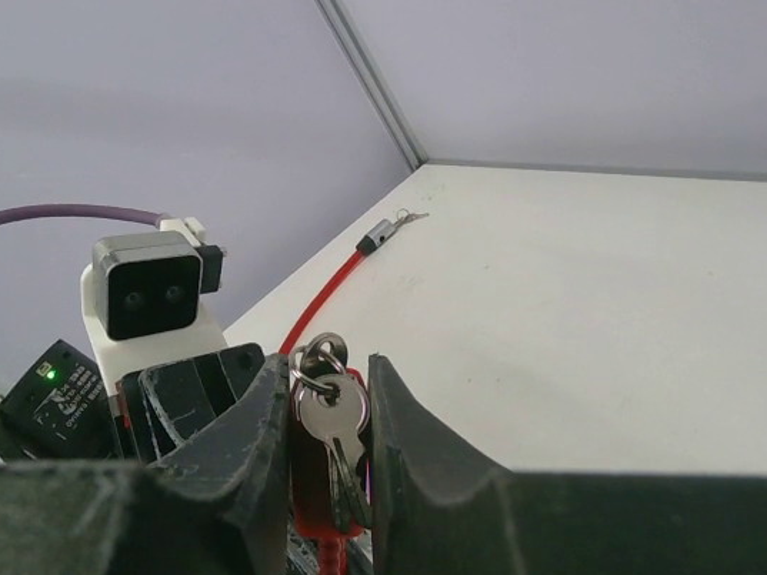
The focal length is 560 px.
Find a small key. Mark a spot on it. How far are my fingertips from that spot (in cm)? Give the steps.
Where the fingertips would meet: pixel (332, 366), depth ≈ 14.9 cm
Small key: pixel (337, 421), depth ≈ 12.1 cm
Ahead = object depth - fingertip depth = 12.1 - 14.9 = -2.8 cm
Right of the fingertips ≈ 0.1 cm
Down from the fingertips ≈ 0.9 cm
Total distance = sqrt(ahead^2 + right^2 + down^2) = sqrt((-2.8)^2 + 0.1^2 + 0.9^2) = 2.9 cm
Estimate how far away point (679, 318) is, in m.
0.42
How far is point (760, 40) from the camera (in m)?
0.44
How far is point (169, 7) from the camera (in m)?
0.79
